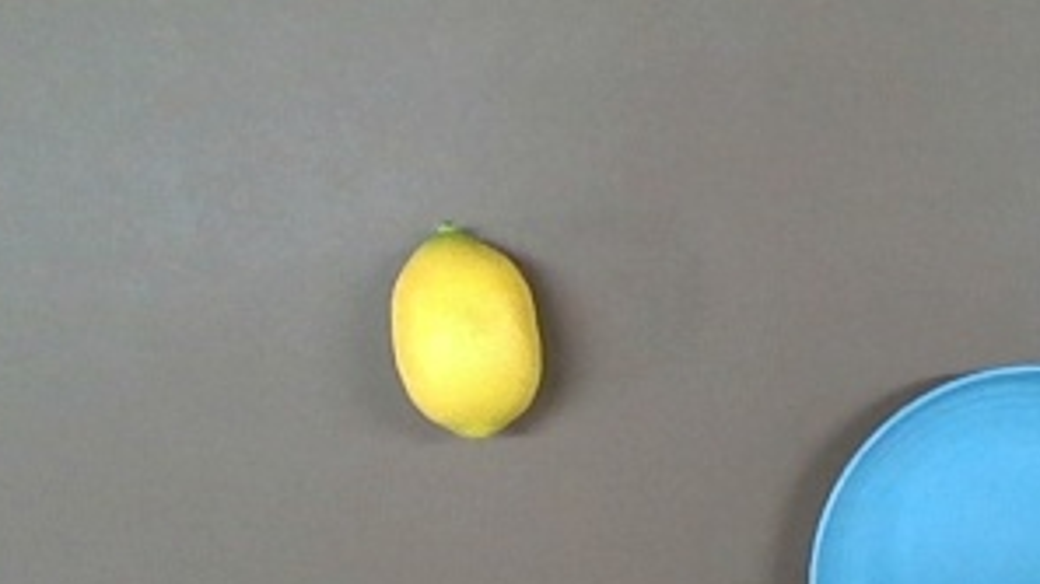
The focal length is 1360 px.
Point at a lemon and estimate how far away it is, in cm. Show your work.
Location: (467, 330)
Edges: (467, 232), (467, 438)
Span in the image = 438 - 232 = 206 px
Physical span ≈ 8.7 cm
Distance = focal length * physical span / span in the image = 1360 * 8.7 / 206 = 57.4 cm
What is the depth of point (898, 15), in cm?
60.4
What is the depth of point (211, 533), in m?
0.633
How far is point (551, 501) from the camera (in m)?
0.633
